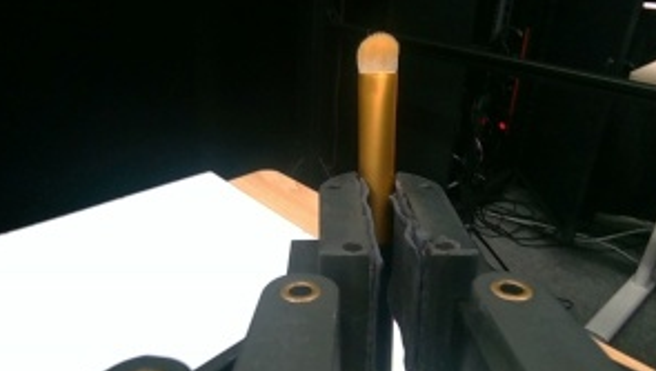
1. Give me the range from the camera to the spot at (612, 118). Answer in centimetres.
From the viewpoint of this photo, the spot at (612, 118) is 173.1 centimetres away.
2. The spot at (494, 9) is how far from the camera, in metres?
The estimated depth of the spot at (494, 9) from the camera is 1.790 metres.
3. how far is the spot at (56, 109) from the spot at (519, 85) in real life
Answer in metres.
From the spot at (519, 85) to the spot at (56, 109) it is 1.686 metres.
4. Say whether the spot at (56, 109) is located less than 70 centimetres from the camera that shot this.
No
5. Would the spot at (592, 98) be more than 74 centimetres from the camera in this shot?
Yes
